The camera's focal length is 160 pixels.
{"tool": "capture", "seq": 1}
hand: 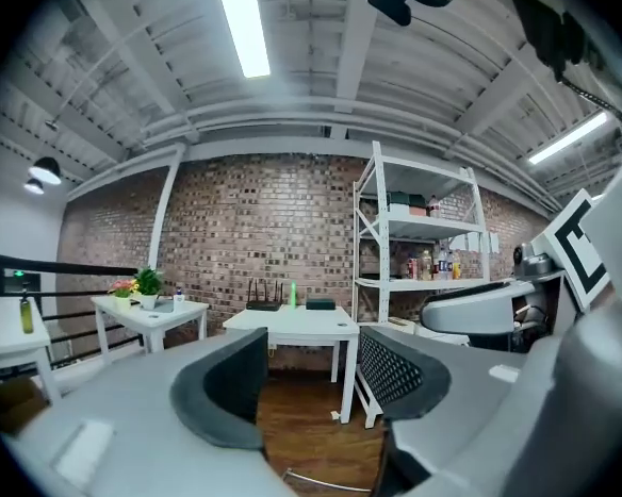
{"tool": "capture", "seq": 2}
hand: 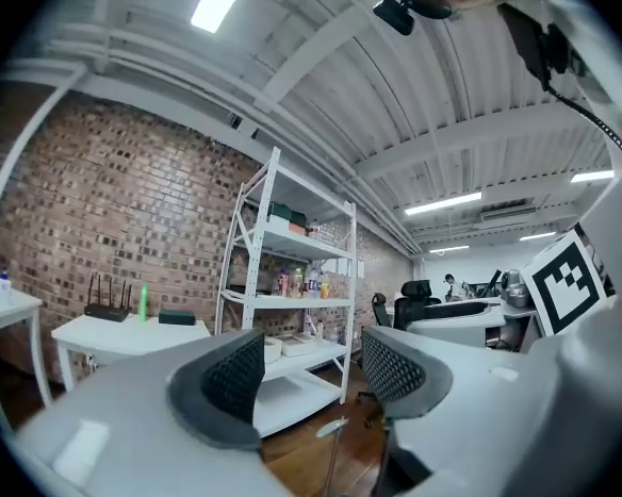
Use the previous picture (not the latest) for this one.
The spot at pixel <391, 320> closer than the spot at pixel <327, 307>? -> yes
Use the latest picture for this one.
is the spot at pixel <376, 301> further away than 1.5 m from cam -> yes
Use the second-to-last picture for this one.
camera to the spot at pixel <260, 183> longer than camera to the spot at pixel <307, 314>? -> yes
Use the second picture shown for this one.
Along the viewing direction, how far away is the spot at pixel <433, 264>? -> 4.68 m.
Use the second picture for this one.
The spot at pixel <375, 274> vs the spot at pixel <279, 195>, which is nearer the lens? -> The spot at pixel <279, 195> sits closer.
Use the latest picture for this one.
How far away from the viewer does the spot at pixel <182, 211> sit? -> Maybe 1.05 m.
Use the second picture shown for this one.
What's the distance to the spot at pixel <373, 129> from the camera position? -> About 1.62 m.
